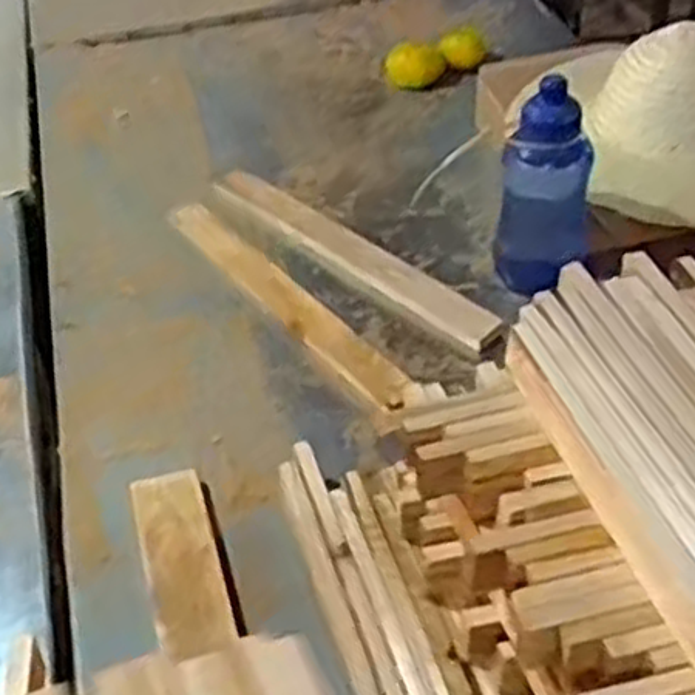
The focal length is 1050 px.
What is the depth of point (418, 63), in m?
1.65
